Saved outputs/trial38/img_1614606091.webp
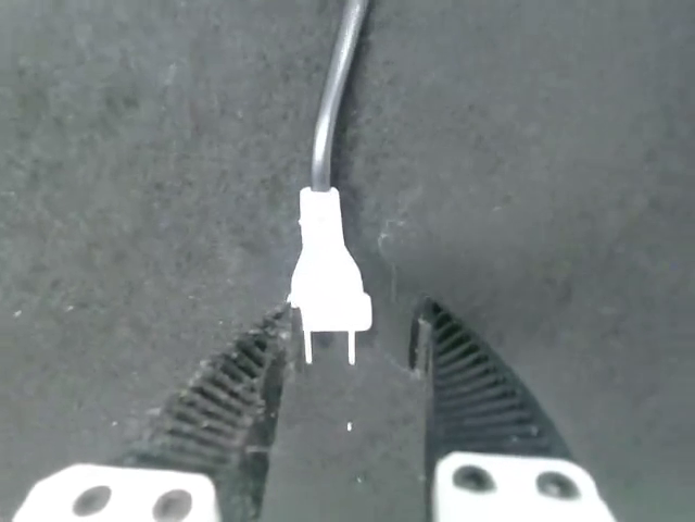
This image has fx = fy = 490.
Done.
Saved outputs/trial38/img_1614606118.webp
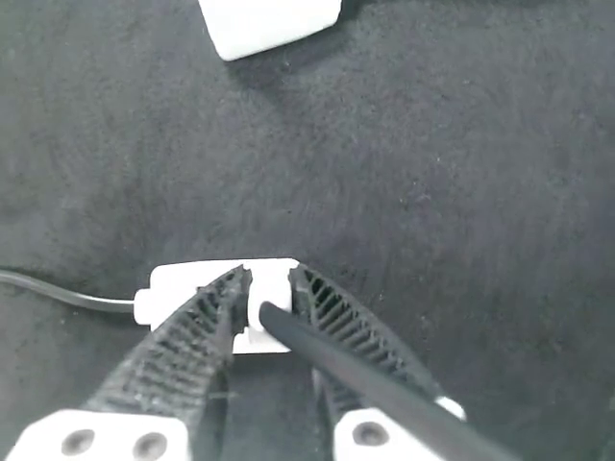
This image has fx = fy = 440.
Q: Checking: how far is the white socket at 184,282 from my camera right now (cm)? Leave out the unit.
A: 14.1
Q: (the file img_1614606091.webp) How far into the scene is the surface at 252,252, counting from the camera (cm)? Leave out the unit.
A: 13.8
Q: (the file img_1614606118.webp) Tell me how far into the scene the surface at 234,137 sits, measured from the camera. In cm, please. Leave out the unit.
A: 16.6
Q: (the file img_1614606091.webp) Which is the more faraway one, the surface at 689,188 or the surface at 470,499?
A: surface at 689,188
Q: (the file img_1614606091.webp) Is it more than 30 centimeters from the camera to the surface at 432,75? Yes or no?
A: No
